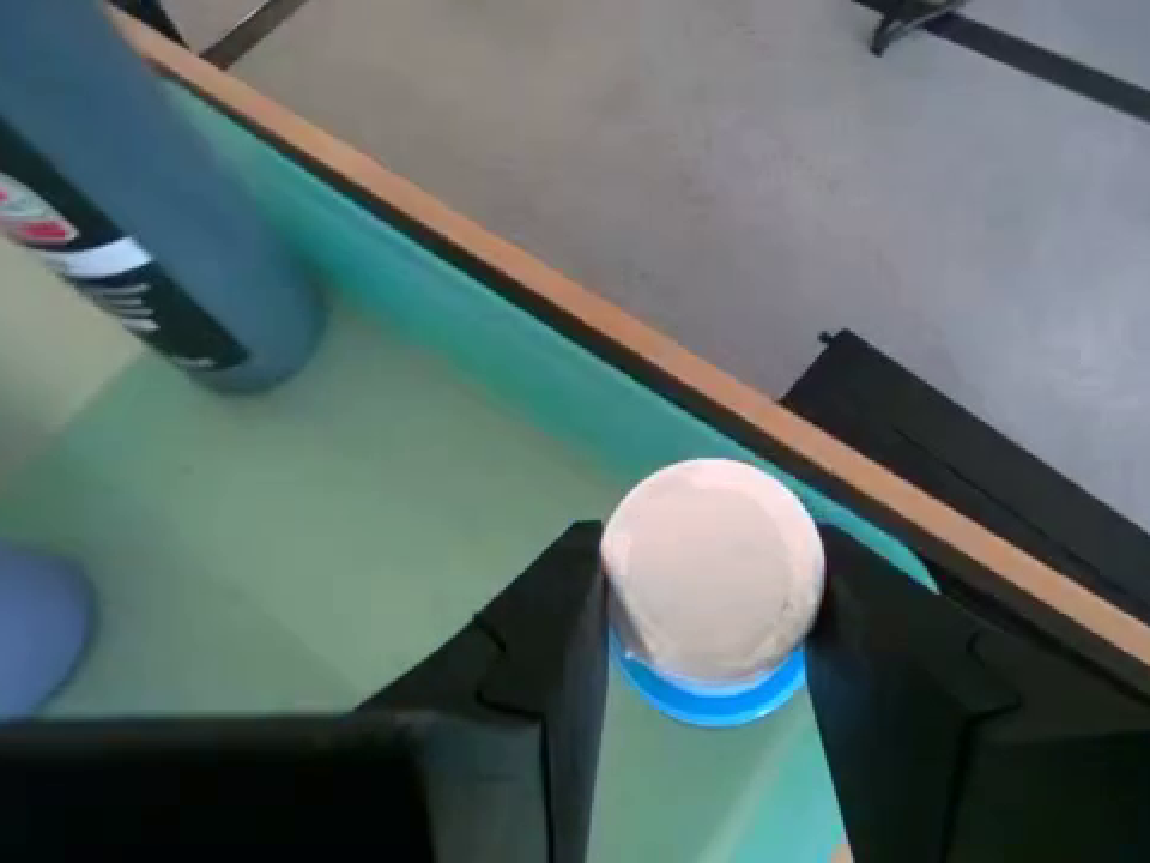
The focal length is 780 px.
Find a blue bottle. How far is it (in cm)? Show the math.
Position in the image: (173, 204)
Endpoints: (36, 249), (160, 90)
Size in the image = sqrt((160 - 36)**2 + (249 - 90)**2) = 202 px
Physical size ~ 4.4 cm
Distance from the camera = focal length * physical size / size in the image = 780 * 4.4 / 202 = 17.0 cm
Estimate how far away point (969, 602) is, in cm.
19.7
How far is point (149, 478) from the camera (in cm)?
23.7
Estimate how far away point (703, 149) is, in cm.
134.1
